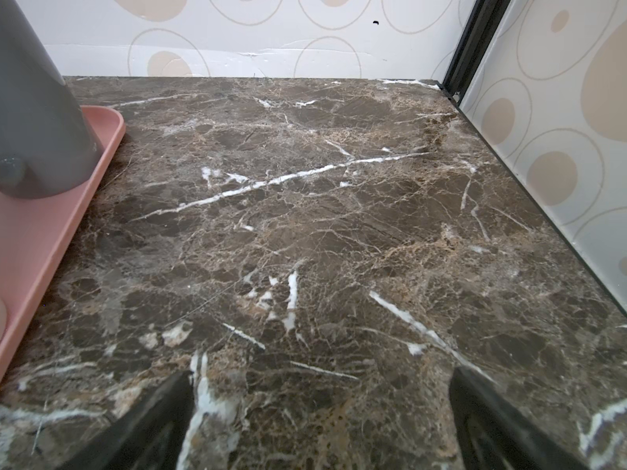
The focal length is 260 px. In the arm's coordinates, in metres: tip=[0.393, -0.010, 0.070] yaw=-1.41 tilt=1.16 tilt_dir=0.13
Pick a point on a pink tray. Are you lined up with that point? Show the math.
Pink tray: pixel (8, 237)
Going straight down, the gripper lands at: (310, 408)
Offset right in the picture: about -0.208 m
Offset up in the picture: about 0.092 m
Picture right, in the arm's axes = (cos(yaw), sin(yaw)) = (cos(-1.41), sin(-1.41)) = (0.160, -0.987)
Picture up, in the arm's axes = (-sin(yaw), cos(yaw)) = (0.987, 0.160)
Move = offset right * picture right + offset up * picture up = -0.208 * (0.160, -0.987) + 0.092 * (0.987, 0.160) = (0.058, 0.220) m
Goal = tip + move = (0.393, -0.010) + (0.058, 0.220) = (0.451, 0.210) m
Length of the move = sqrt(0.058^2 + 0.220^2) = 0.228 m
Lined up (within 0.02 m)? 0.228 >= 0.02, so no
